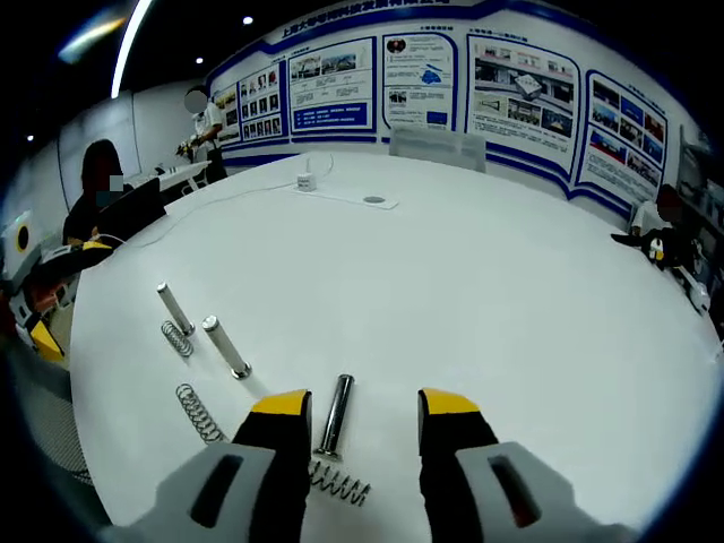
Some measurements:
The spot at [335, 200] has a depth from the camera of 17.5 inches.
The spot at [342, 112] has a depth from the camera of 78.4 inches.
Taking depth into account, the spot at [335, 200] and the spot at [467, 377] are 15.4 inches apart.
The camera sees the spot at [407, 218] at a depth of 14.8 inches.
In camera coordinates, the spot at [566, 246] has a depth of 13.0 inches.
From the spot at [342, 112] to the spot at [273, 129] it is 46.0 inches.
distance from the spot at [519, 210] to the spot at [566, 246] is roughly 6.3 inches
